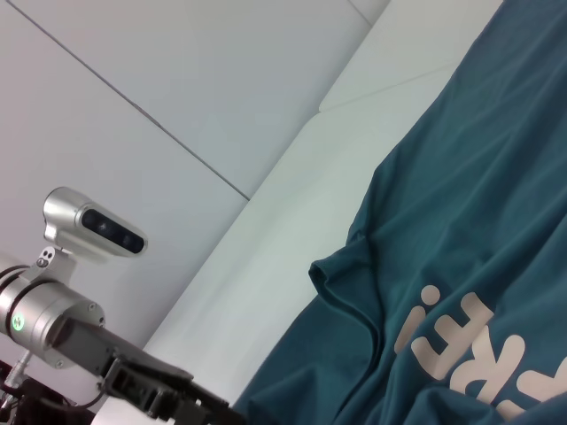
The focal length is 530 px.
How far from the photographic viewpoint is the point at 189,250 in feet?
2.835

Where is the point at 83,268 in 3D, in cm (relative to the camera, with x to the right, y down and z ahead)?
(-30.3, 7.9, 80.0)

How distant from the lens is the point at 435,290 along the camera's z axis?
34.7cm

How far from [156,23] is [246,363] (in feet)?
1.828

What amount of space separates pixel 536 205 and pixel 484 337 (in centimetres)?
9.5

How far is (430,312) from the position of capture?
334 millimetres

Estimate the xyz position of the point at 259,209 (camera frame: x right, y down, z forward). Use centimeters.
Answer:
(-4.5, -0.9, 81.4)

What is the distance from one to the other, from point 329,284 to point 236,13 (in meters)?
0.596

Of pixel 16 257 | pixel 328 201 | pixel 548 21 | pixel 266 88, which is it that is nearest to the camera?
pixel 548 21

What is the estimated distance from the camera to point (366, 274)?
0.422 m

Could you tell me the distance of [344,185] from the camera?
618 millimetres

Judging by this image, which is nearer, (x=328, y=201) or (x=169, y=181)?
(x=328, y=201)

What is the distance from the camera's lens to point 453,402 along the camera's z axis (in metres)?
0.276

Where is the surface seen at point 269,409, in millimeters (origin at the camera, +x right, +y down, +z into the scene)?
(-14, 146, 406)

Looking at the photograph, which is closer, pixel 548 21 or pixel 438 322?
pixel 438 322

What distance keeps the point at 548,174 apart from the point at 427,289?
107 millimetres

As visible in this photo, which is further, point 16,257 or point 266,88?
point 266,88

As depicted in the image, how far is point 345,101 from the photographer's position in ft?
2.673

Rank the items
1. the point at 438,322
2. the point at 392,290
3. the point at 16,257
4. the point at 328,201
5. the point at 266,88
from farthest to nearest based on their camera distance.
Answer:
the point at 266,88 → the point at 16,257 → the point at 328,201 → the point at 392,290 → the point at 438,322

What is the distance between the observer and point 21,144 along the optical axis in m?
0.759

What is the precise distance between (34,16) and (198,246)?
0.408m

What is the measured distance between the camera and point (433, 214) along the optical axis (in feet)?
1.368

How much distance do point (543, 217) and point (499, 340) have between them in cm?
7.9
